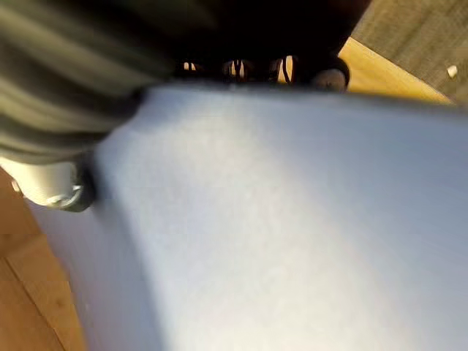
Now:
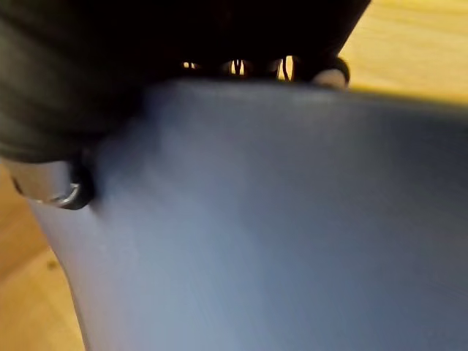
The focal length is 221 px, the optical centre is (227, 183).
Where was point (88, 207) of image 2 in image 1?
on the gripper
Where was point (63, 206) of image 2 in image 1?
on the gripper
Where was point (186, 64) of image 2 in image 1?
on the gripper
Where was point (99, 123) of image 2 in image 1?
on the gripper
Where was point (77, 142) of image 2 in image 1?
on the gripper
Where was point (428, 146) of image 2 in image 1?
on the gripper
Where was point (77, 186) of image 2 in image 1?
on the gripper
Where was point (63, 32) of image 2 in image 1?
on the gripper
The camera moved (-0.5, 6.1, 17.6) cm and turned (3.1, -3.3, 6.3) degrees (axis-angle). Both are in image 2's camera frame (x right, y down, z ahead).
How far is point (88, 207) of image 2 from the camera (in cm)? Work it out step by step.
In image 1: it moves with the camera, so can't triangulate
Estimated depth ~ 10.5 cm
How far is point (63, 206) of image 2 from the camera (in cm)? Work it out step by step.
In image 1: it moves with the camera, so can't triangulate
Estimated depth ~ 8.9 cm
